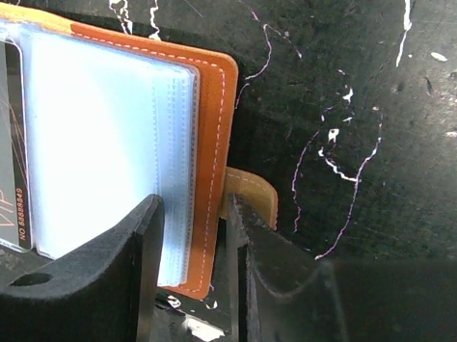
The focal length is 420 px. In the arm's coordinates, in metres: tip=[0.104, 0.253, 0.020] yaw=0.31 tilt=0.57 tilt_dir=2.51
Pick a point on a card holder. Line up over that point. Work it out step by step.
Card holder: at (218, 180)
Spot straight below the gripper: (192, 203)
Gap right in the picture ≈ 0.008 m
Gap up in the picture ≈ 0.010 m
Picture right, in the arm's axes = (cos(yaw), sin(yaw)) = (cos(0.31), sin(0.31)) = (0.952, 0.305)
Picture up, in the arm's axes = (-sin(yaw), cos(yaw)) = (-0.305, 0.952)
Move = gap right * picture right + gap up * picture up = 0.008 * (0.952, 0.305) + 0.010 * (-0.305, 0.952) = (0.005, 0.012) m
Goal = tip + move = (0.104, 0.253) + (0.005, 0.012) = (0.109, 0.265) m
Length of the move = sqrt(0.005^2 + 0.012^2) = 0.013 m
Lined up already (within 0.02 m)? 0.013 < 0.02, so yes
